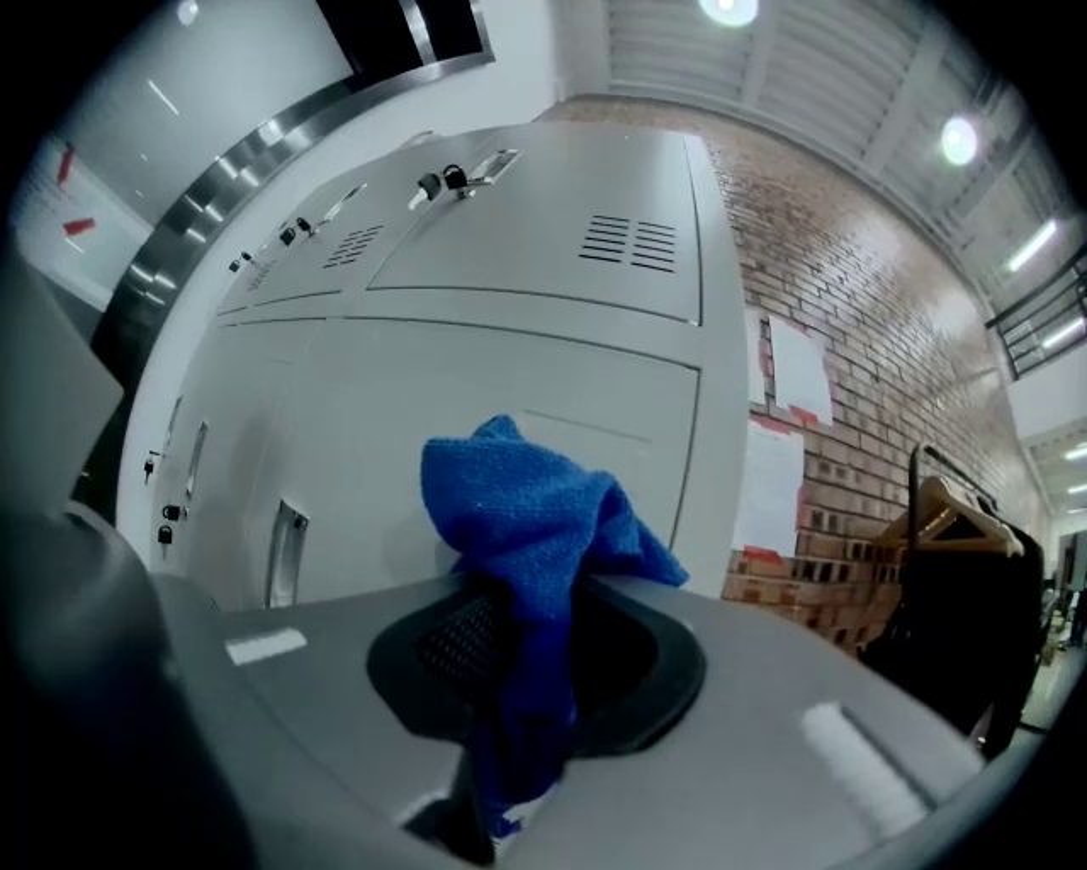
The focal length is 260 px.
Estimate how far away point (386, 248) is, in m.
0.193
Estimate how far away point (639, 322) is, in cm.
13.4
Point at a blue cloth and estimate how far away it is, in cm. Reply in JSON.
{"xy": [527, 517], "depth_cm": 7.6}
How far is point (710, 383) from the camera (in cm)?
12.0
